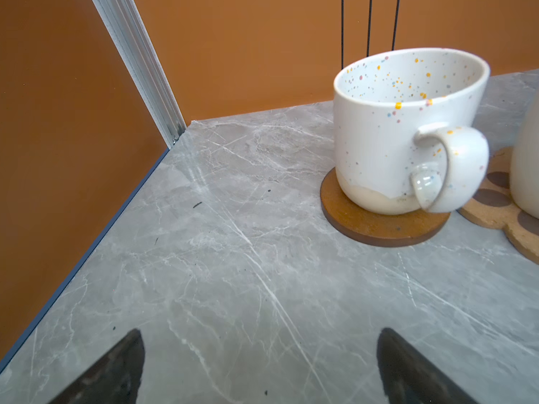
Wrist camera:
Question: In this wrist-cam shot, is the brown disc located at (371, 228) on the left or the right side of the fingers?
Answer: right

Question: In this wrist-cam shot, is the white cup located at (411, 154) on the left or the right side of the fingers?
Answer: right

Question: In this wrist-cam shot, is the paw-print coaster located at (485, 211) on the left or the right side of the fingers?
Answer: right

Question: Along the gripper's forward direction, how far do the fingertips have left to the brown disc located at (371, 228)? I need it in cm.
Answer: 10.7

Question: Going by the picture from the wrist, should the gripper shift up or shift down to point at the white cup located at (411, 154)?
Answer: up

Question: Along the line the hand is pointing, how far ahead of the fingertips does the white cup located at (411, 154) lie? I need it in cm.
Answer: 8.4

Question: tcp to the paw-print coaster located at (485, 211) along the approach axis, how far
I need it in cm.
Answer: 10.5

